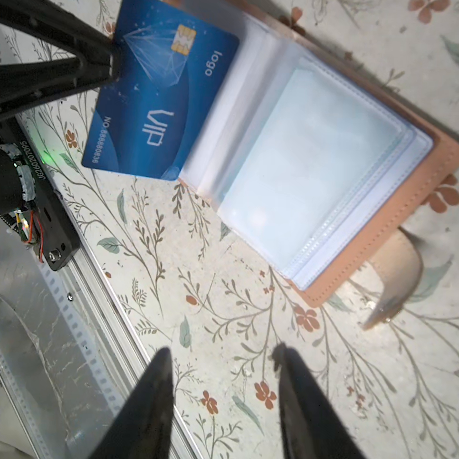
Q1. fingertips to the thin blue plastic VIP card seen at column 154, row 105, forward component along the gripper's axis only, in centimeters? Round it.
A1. 8 cm

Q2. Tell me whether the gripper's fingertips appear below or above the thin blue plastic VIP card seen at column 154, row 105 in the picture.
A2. Below

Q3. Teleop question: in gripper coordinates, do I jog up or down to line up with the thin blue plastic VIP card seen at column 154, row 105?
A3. Up

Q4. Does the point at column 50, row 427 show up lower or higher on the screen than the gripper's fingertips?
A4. Lower

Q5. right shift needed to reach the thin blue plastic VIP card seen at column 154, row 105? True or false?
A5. False

